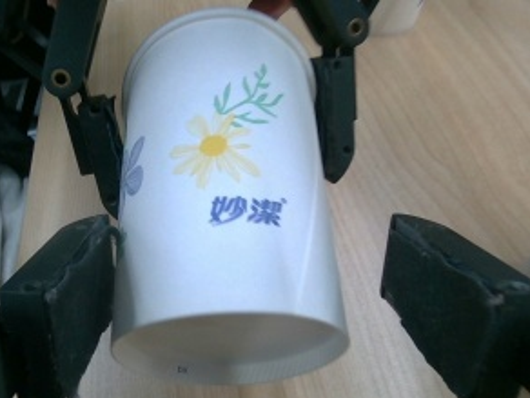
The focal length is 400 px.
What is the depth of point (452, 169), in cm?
22.6
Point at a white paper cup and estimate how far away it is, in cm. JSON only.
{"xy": [229, 304], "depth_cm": 6.6}
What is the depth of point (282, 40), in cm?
11.2
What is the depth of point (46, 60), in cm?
10.9
